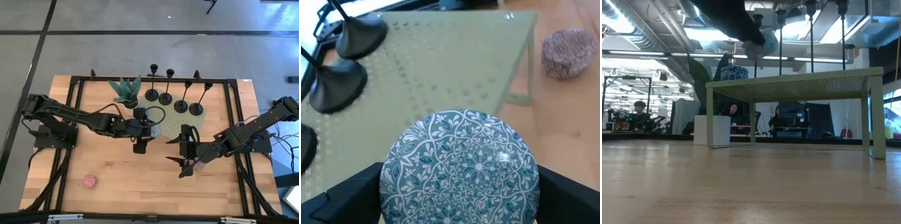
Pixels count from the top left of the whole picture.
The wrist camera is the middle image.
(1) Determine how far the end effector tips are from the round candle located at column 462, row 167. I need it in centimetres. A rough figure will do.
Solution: 2 centimetres
